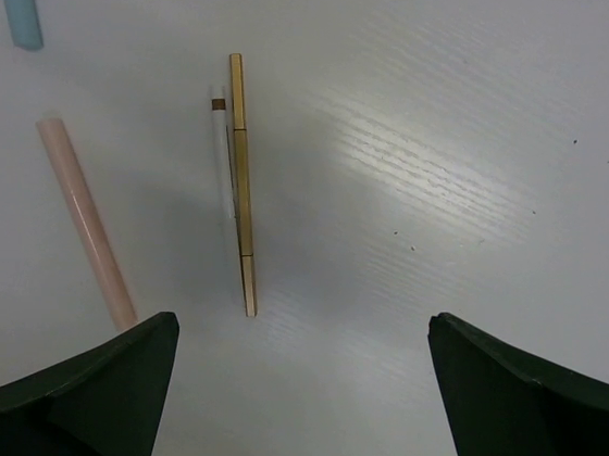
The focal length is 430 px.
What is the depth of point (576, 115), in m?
0.237
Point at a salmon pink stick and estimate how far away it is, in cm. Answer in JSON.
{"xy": [86, 226], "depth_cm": 25.6}
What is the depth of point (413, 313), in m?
0.269
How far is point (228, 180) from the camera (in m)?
0.249
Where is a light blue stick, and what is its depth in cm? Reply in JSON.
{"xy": [22, 20], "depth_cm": 22.7}
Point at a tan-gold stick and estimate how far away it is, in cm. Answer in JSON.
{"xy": [240, 188], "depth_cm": 24.7}
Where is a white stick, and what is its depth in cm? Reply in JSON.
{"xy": [221, 155], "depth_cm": 24.5}
